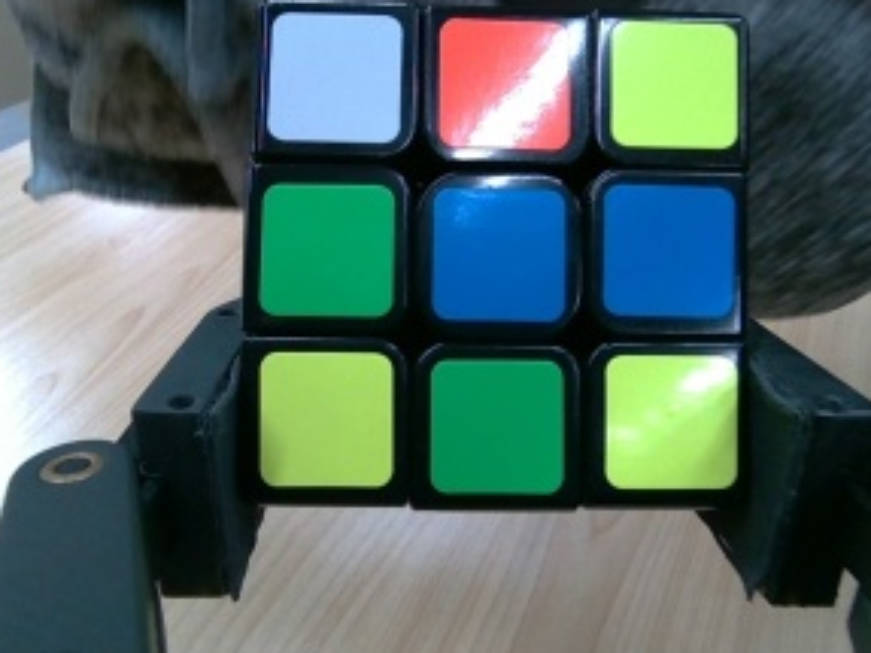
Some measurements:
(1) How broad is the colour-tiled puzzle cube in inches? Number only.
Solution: 2.4
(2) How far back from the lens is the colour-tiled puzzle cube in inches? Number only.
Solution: 3.2
